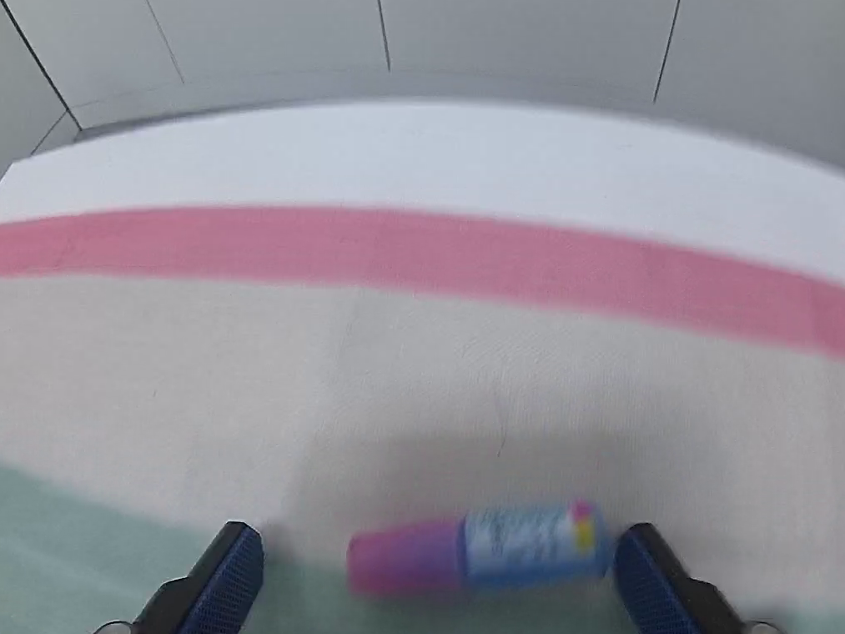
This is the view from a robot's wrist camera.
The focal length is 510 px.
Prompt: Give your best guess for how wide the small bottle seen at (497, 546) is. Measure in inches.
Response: around 0.6 in

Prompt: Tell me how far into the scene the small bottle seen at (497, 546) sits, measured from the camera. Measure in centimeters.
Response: around 10.4 cm

